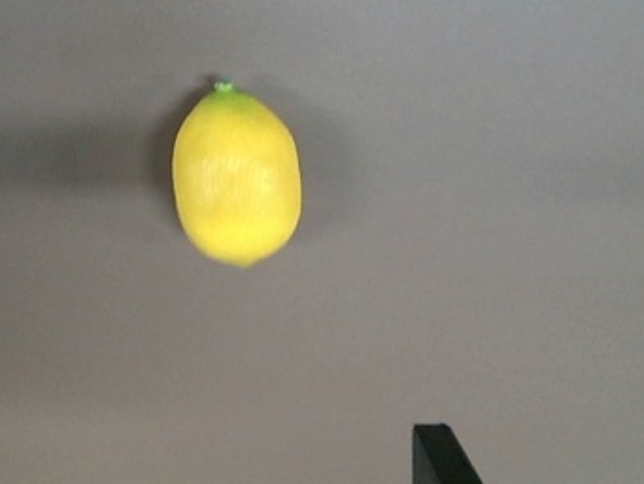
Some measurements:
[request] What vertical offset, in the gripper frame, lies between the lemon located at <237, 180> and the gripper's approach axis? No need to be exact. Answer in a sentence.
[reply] Measured in the wrist cam image, the lemon located at <237, 180>'s vertical distance from the end effector's aim line is 35 millimetres up.
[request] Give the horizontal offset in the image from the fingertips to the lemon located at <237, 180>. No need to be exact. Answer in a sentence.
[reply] Measured left/right from the fingertips, the lemon located at <237, 180> sits 7 millimetres right.
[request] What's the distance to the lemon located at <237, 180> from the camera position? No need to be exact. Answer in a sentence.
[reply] The estimated depth of the lemon located at <237, 180> from the camera is 329 millimetres.
